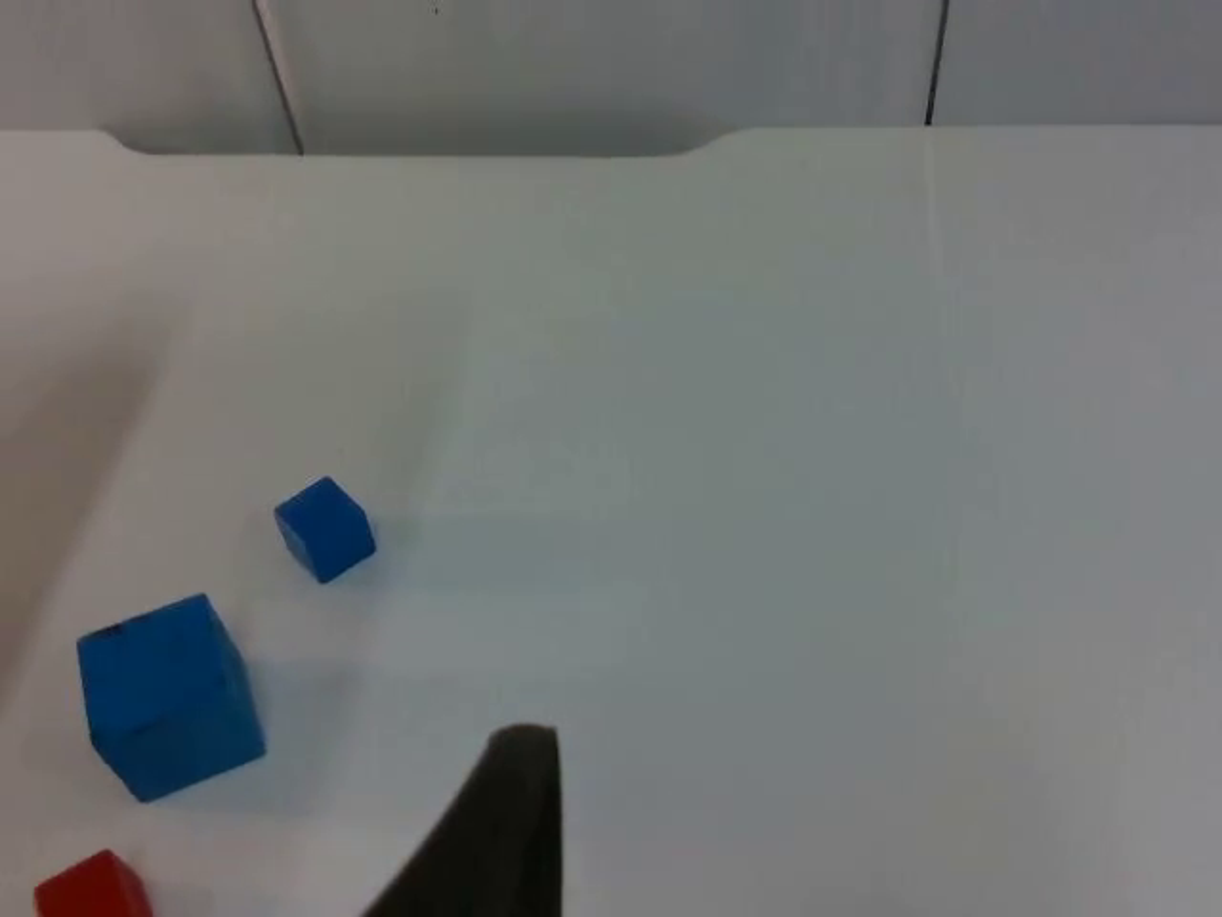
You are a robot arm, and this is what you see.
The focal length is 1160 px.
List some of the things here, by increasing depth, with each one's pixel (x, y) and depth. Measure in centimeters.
- blue cube: [168, 703], 42.5 cm
- blue cube: [321, 526], 50.2 cm

